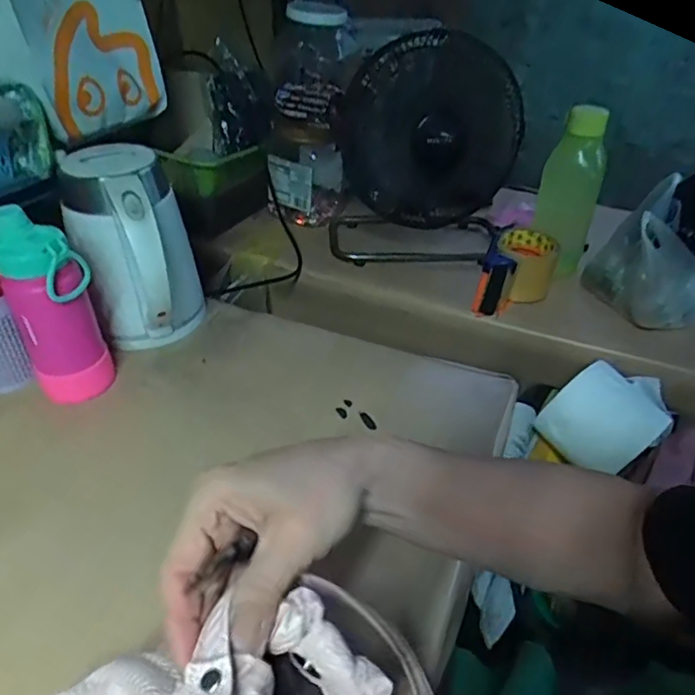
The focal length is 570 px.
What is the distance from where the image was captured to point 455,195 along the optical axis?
103.4cm

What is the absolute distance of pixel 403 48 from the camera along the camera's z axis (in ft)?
2.87

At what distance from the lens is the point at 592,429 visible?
0.65 meters

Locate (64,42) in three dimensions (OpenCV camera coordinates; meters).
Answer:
(-0.341, -0.367, 0.685)

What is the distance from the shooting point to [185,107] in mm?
998

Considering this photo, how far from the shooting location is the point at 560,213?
99.9cm

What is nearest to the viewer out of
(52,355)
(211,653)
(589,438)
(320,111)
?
(211,653)

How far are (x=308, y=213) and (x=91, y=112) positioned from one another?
1.251 ft

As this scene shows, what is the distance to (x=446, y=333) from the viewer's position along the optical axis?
2.822 feet

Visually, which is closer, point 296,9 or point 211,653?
point 211,653

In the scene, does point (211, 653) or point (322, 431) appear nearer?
point (211, 653)

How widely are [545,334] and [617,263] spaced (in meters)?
0.18

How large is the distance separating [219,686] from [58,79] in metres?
0.72

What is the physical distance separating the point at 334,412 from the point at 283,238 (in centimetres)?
42.5

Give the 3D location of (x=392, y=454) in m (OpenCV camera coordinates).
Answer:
(0.025, 0.059, 0.316)

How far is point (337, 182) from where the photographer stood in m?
1.03

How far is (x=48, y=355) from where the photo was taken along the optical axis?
598mm

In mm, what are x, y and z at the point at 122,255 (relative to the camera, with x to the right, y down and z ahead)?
(-250, -102, 631)

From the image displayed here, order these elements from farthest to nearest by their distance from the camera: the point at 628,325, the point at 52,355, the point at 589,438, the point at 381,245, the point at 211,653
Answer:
the point at 381,245 > the point at 628,325 > the point at 589,438 > the point at 52,355 > the point at 211,653

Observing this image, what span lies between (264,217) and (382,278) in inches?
9.35

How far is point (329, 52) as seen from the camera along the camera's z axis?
89.3cm

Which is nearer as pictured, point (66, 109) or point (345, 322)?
point (66, 109)

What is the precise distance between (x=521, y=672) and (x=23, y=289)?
55.4 centimetres
